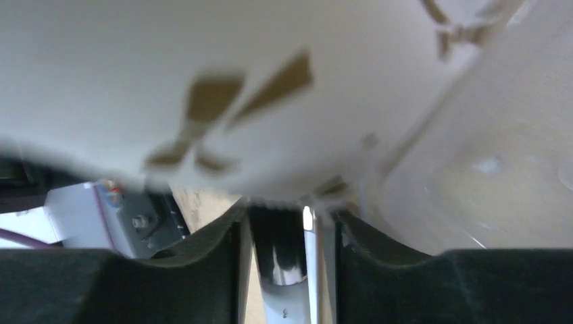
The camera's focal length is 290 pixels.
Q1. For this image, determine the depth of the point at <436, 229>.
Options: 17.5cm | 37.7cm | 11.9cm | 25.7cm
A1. 11.9cm

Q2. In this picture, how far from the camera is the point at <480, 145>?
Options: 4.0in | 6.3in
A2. 4.0in

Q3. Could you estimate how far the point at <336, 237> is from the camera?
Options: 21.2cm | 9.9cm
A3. 9.9cm

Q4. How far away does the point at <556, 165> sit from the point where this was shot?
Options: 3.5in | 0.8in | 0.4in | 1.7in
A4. 3.5in

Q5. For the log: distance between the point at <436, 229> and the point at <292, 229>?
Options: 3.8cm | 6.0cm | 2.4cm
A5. 6.0cm

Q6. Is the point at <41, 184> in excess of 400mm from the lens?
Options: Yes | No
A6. No

